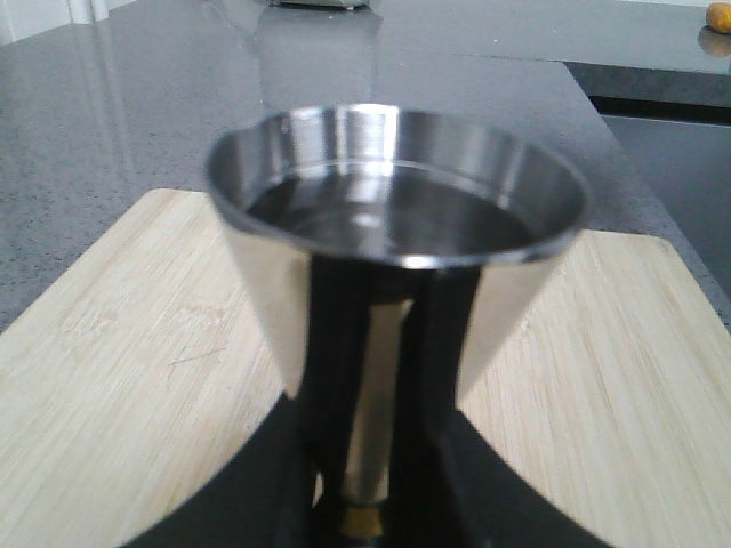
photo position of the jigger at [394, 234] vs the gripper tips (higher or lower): Higher.
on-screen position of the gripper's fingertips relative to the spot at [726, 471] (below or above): Above.
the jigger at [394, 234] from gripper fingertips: 1.7 inches.
